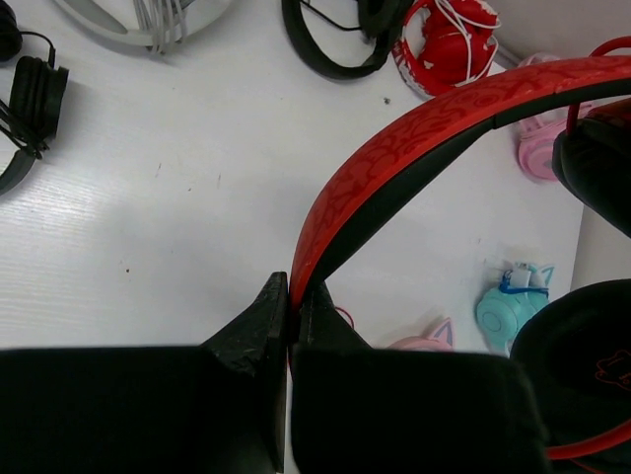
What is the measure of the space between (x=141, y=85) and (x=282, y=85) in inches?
6.24

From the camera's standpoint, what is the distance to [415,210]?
572 millimetres

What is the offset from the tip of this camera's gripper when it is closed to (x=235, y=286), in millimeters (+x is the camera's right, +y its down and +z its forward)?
(-87, 37, 301)

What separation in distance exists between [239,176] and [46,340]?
25.2 cm

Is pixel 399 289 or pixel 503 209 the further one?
pixel 503 209

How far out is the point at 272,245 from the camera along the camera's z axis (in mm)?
470

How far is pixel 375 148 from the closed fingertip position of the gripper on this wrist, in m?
0.062

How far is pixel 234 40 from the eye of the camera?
435mm

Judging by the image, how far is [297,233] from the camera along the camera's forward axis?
484 millimetres

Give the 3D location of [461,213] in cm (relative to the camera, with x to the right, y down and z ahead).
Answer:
(23.4, -4.3, 61.7)

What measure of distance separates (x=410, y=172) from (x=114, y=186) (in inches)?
14.42

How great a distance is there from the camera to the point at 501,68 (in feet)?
2.125

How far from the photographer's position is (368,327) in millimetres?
542

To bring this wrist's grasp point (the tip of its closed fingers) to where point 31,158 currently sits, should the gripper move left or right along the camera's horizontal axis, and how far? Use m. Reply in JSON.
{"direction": "left", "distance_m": 0.236}

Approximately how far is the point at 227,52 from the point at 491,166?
0.456 meters

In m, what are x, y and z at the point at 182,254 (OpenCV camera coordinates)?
(-0.144, 0.015, 0.421)

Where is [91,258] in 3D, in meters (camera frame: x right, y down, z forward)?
(-0.222, 0.017, 0.380)

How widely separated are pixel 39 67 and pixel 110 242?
16.3cm

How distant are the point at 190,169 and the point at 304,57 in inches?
7.67

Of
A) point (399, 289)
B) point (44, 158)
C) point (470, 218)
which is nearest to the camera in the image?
point (44, 158)

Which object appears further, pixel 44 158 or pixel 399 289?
pixel 399 289

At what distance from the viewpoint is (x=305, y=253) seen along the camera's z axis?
11.3 cm

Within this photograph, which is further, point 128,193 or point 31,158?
point 128,193

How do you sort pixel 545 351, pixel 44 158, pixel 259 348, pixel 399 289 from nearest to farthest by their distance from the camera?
pixel 259 348, pixel 545 351, pixel 44 158, pixel 399 289

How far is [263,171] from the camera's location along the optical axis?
460mm

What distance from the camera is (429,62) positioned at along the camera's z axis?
1.716 feet

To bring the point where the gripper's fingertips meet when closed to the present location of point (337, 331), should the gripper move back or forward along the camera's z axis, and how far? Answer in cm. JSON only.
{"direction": "back", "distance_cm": 5.9}
